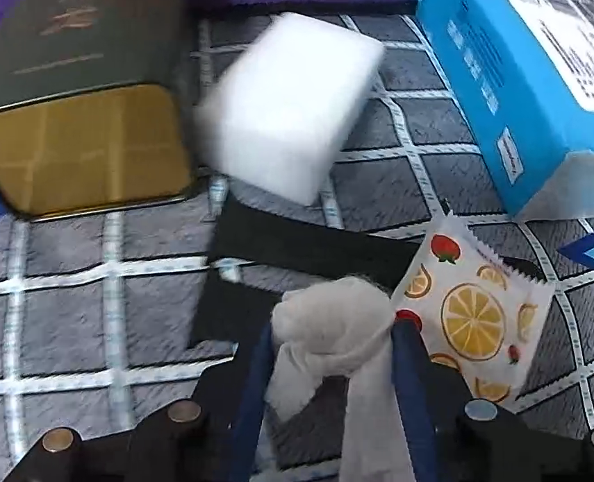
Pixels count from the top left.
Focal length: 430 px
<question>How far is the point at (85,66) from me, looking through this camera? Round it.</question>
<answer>about 11 cm</answer>
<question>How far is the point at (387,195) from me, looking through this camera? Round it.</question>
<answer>about 17 cm</answer>
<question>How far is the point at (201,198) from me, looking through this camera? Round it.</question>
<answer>about 16 cm</answer>
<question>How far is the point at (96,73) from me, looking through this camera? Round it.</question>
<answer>about 11 cm</answer>
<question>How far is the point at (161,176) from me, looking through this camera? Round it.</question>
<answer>about 15 cm</answer>
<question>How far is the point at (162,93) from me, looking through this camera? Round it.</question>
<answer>about 11 cm</answer>
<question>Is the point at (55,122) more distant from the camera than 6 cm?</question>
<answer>yes</answer>
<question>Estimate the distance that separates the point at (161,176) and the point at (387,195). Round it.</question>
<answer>about 9 cm</answer>
